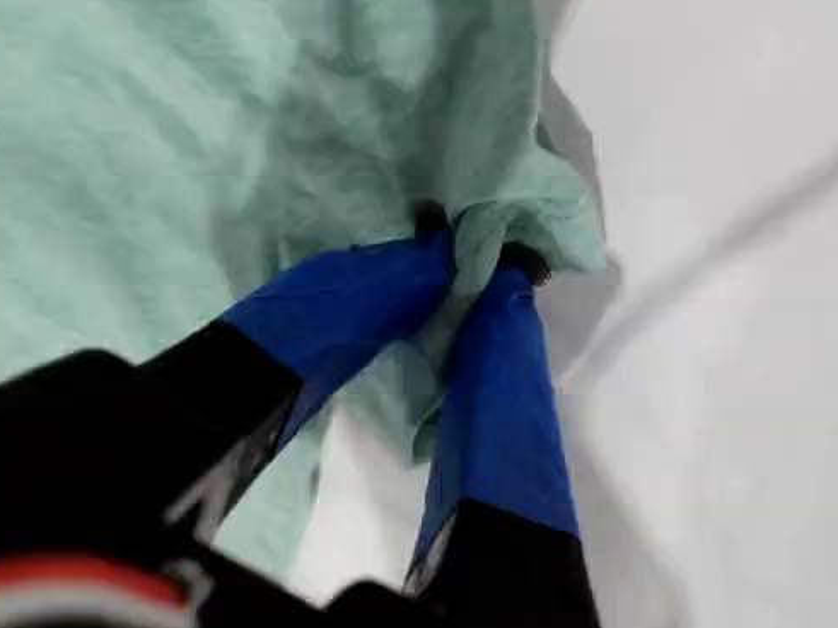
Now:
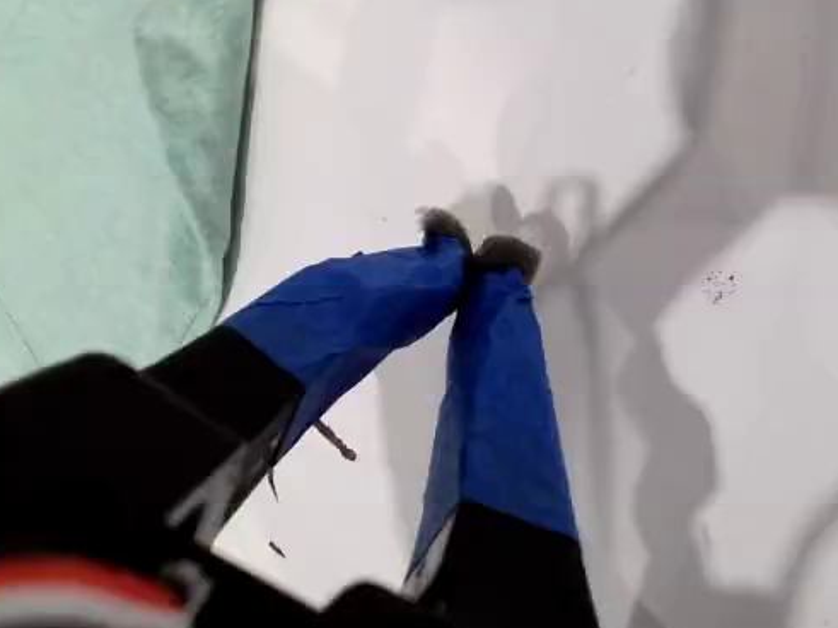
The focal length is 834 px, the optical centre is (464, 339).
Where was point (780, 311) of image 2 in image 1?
[736, 603]
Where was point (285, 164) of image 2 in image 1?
[315, 505]
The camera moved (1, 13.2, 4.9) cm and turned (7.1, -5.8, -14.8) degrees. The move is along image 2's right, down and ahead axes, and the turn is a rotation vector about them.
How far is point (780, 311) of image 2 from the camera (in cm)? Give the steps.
In image 1: (736, 603)
Lens distortion: small
With the camera's turn undone = (736, 603) rotated by (-7.1, 5.8, 14.8) degrees = (751, 813)
Shift in y = 813 - 311 = 502 px
Pixels from centre = 813 - 339 = 474 px
Depth = (focal length * move down - pixels from centre * move ahead) / shift = (834 * 13.2 - 474 * 4.9) / 502 = (11008.8 - 2322.6) / 502 = 8686.2 / 502 = 17.3 cm
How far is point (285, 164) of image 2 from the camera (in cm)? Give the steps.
In image 1: (315, 505)
Lens distortion: small
With the camera's turn undone = (315, 505) rotated by (-7.1, 5.8, 14.8) degrees = (346, 577)
Shift in y = 577 - 164 = 413 px
Pixels from centre = 577 - 339 = 238 px
Depth = (focal length * move down - pixels from centre * move ahead) / shift = (834 * 13.2 - 238 * 4.9) / 413 = (11008.8 - 1166.2) / 413 = 9842.6 / 413 = 23.8 cm
